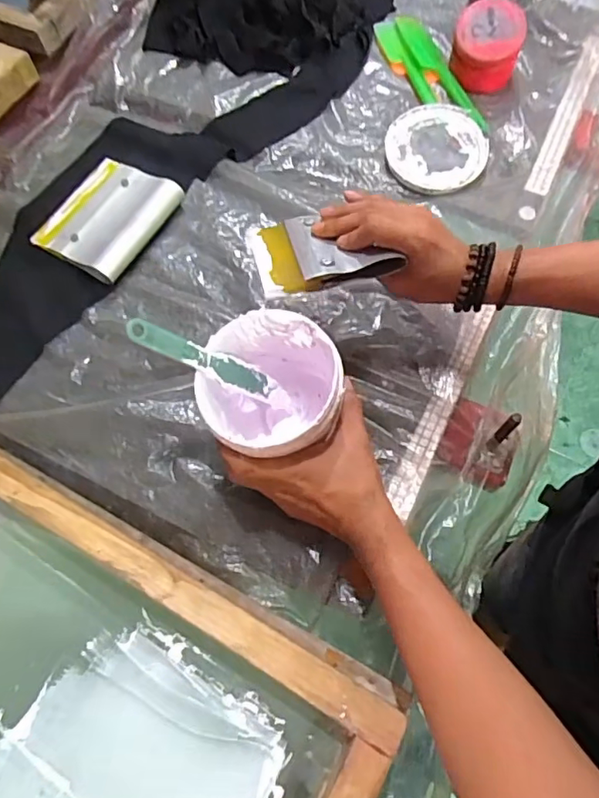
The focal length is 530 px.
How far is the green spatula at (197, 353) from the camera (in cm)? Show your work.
Edges: (125, 325), (270, 387)
Real size ≈ 13.7 cm
Apparent size = sqrt((270 - 125)^2 + (387 - 325)^2) = 158 px
Distance = focal length * real size / apparent size = 530 * 13.7 / 158 = 46.0 cm
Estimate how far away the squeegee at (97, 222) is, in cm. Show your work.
Edges: (29, 241), (184, 193)
Real size ≈ 20.2 cm
Apparent size = sqrt((184 - 29)^2 + (241 - 193)^2) = 162 px
Distance = focal length * real size / apparent size = 530 * 20.2 / 162 = 66.1 cm
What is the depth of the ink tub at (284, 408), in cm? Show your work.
Edges: (193, 383), (344, 383)
Real size ≈ 14.1 cm
Apparent size = 344 - 193 = 151 px
Distance = focal length * real size / apparent size = 530 * 14.1 / 151 = 49.5 cm
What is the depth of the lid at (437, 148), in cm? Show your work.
Edges: (384, 148), (489, 148)
Real size ≈ 13.8 cm
Apparent size = 489 - 384 = 105 px
Distance = focal length * real size / apparent size = 530 * 13.8 / 105 = 69.7 cm
